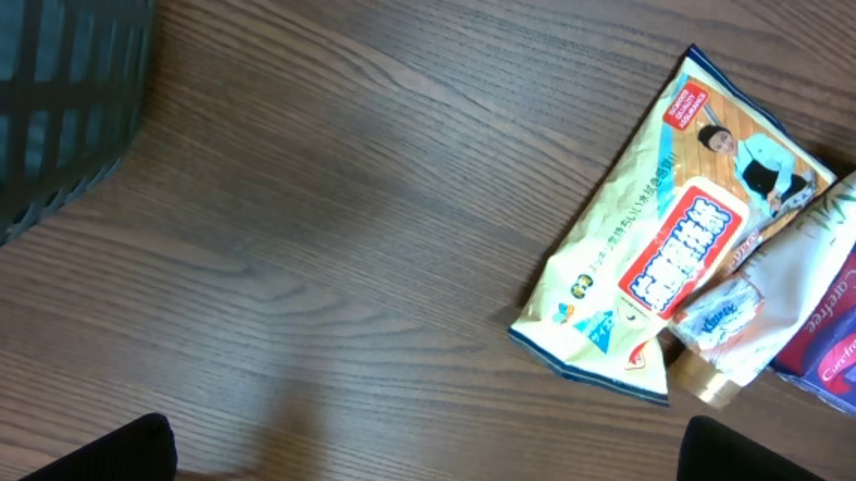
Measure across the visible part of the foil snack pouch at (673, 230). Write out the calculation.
True size ≈ 23.5 cm
Endpoints: (565, 377), (764, 110)
Apparent size = sqrt((764 - 565)^2 + (377 - 110)^2) = 333 px
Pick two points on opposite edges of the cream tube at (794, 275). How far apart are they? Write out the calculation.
True size ≈ 5.6 cm
Endpoints: (765, 242), (817, 301)
Apparent size = sqrt((817 - 765)^2 + (301 - 242)^2) = 79 px
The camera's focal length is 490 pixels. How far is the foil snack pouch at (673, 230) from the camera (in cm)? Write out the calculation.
Distance = focal length * true size / apparent size = 490 * 23.5 / 333 = 34.6 cm
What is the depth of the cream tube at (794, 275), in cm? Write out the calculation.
Distance = focal length * true size / apparent size = 490 * 5.6 / 79 = 34.7 cm
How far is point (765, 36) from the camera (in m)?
0.323
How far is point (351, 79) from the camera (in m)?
0.304
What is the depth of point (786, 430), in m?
0.440
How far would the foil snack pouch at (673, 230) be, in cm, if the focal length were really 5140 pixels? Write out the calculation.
Distance = focal length * true size / apparent size = 5140 * 23.5 / 333 = 362.7 cm
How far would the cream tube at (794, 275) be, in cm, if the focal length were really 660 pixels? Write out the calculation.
Distance = focal length * true size / apparent size = 660 * 5.6 / 79 = 46.8 cm
